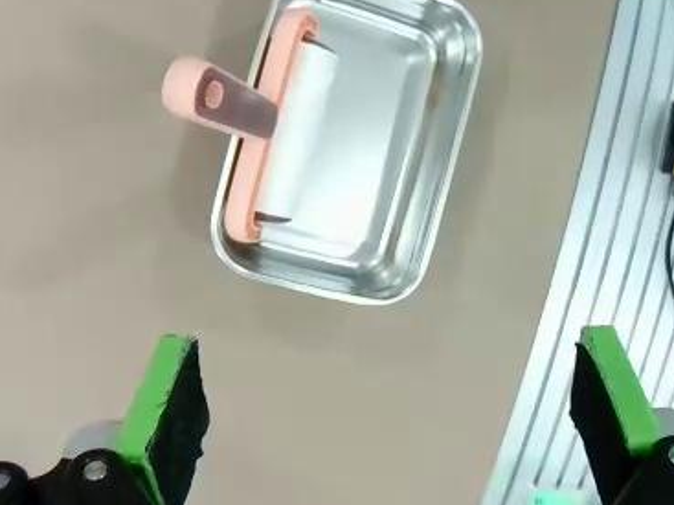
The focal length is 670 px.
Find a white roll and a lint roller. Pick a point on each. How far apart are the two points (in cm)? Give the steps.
White roll: pixel (303, 105), depth ≈ 37.1 cm
Lint roller: pixel (263, 188), depth ≈ 36.5 cm
Gap across the image ≈ 5.1 cm
Depth gap = 37.1 − 36.5 = 0.6 cm
Straight-line distance = √(gap across the image² + depth gap²) = √(5.1² + 0.6²) = 5.1 cm
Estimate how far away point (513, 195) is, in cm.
45.9
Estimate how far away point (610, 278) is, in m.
0.66
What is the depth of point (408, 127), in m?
0.43
